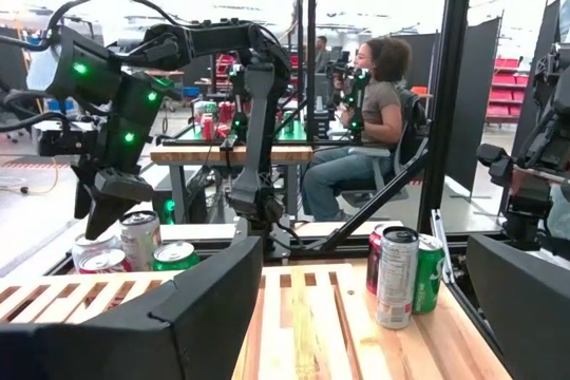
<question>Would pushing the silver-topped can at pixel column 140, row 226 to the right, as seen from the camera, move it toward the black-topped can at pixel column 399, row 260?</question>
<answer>Yes.</answer>
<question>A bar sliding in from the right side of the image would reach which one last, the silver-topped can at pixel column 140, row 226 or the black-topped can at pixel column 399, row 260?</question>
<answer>The silver-topped can.</answer>
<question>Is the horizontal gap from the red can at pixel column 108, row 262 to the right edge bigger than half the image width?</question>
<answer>Yes.</answer>
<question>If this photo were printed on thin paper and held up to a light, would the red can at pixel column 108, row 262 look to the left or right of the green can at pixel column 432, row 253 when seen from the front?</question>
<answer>Left.</answer>
